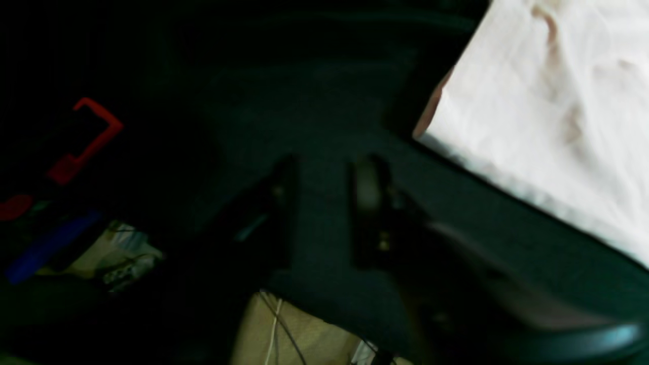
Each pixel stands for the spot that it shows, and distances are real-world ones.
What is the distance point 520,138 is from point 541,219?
0.060m

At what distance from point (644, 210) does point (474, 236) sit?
13.0 centimetres

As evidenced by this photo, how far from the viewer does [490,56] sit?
189mm

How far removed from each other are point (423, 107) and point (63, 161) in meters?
0.236

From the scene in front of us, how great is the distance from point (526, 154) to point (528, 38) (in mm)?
83

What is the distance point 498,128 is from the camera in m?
0.187

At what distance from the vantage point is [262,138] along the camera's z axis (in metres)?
0.188

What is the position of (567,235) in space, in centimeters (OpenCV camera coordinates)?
(17.0, 3.6, 19.4)

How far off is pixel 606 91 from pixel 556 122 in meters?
0.049

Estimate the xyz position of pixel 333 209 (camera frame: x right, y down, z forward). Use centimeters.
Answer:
(0.3, 1.6, 18.5)

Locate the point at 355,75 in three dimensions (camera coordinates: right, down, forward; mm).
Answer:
(18, -77, 192)

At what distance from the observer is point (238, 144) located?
0.613ft

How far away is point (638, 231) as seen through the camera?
19.4 cm

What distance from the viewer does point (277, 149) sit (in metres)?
0.187

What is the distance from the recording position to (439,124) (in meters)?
0.177

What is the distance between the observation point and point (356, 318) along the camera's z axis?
18.1 centimetres

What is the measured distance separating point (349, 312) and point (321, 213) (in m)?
0.068

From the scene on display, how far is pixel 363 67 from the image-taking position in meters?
0.193
